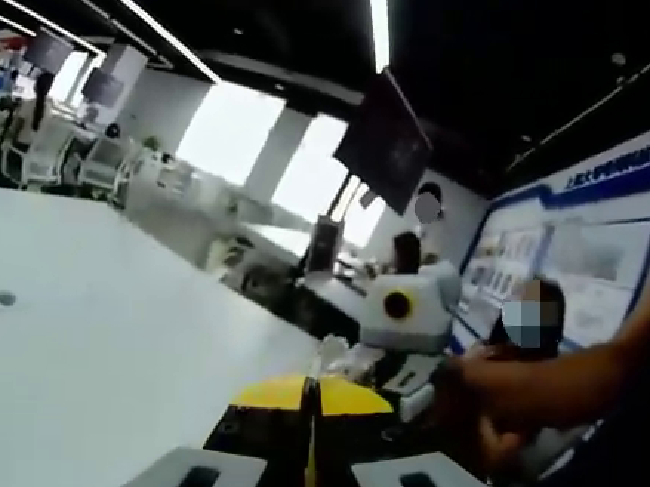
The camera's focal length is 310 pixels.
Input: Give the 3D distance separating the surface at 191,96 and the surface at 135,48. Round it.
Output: 6 ft
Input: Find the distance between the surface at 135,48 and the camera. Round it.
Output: 15 ft
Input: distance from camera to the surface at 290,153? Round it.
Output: 16 ft
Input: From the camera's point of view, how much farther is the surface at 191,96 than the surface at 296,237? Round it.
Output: 5 ft
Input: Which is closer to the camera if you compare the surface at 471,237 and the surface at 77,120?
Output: the surface at 77,120
